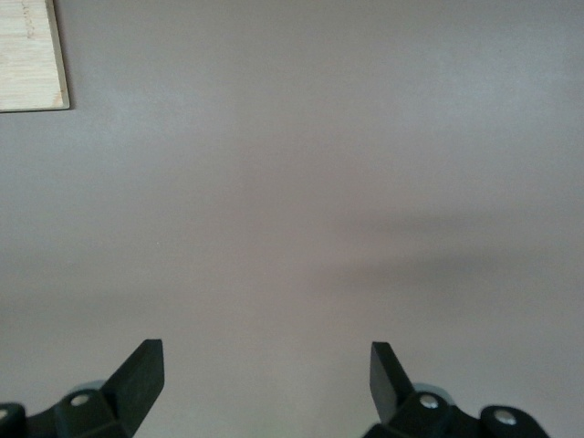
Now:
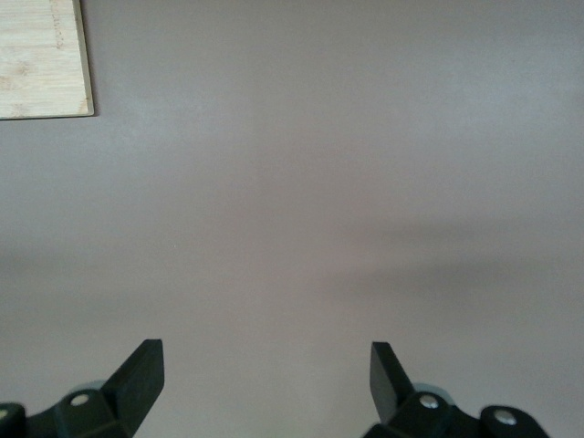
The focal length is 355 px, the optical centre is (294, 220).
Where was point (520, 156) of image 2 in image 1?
[508, 147]
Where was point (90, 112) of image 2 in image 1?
[66, 105]
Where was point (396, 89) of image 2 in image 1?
[382, 80]
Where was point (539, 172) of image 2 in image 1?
[527, 164]
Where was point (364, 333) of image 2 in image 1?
[355, 328]
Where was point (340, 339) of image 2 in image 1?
[329, 336]
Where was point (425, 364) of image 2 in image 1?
[415, 359]
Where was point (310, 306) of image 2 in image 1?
[298, 302]
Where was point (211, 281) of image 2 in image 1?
[196, 279]
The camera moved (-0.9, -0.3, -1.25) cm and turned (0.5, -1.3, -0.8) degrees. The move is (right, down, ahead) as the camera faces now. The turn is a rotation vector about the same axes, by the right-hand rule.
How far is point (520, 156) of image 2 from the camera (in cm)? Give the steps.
Same point in image 1: (508, 147)
Lens distortion: small
Without the rotation = (508, 147) rotated by (-0.5, 1.3, 0.8) degrees = (520, 152)
Shift in y = 152 − 156 = -4 px, too small to triangulate
Estimated depth ≈ 53.5 cm
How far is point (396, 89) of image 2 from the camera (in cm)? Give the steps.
Same point in image 1: (382, 80)
Lens distortion: small
Without the rotation = (382, 80) rotated by (-0.5, 1.3, 0.8) degrees = (392, 84)
Shift in y = 84 − 89 = -5 px, too small to triangulate
Estimated depth ≈ 51.5 cm
